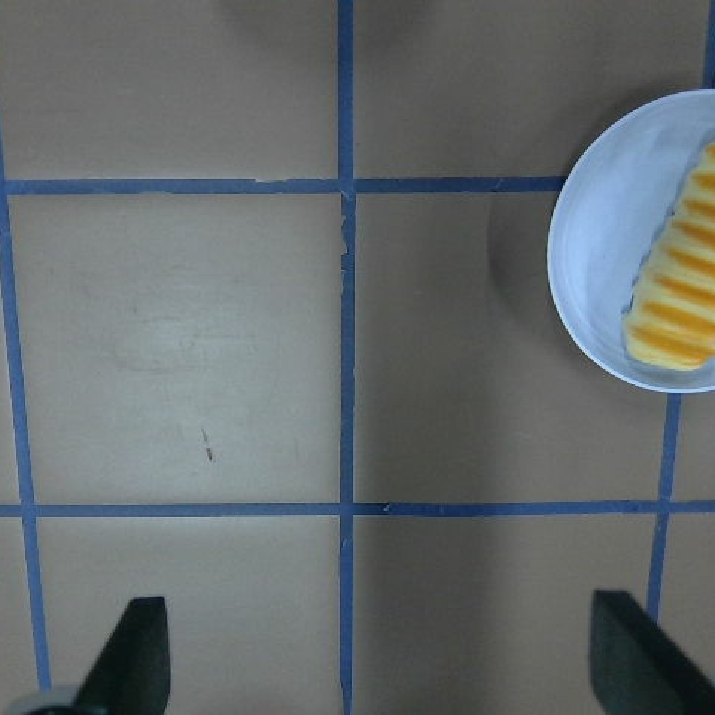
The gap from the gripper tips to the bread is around 38.5 cm.
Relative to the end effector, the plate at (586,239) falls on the right.
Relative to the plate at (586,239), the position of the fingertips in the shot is lower.
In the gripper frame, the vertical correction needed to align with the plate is 10.7 cm up.
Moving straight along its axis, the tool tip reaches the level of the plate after 33.0 cm.
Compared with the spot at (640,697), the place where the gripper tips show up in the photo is higher.
